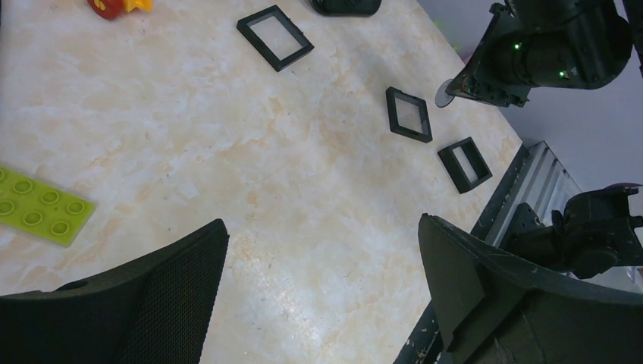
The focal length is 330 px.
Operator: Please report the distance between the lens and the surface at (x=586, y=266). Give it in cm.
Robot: 37.3cm
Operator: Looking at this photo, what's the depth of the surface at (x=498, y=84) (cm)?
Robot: 36.7cm
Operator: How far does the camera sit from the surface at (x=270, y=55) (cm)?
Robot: 36.8cm
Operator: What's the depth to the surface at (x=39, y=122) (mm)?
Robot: 239mm
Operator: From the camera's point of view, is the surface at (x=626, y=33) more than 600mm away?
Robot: no
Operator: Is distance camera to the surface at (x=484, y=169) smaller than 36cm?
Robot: no
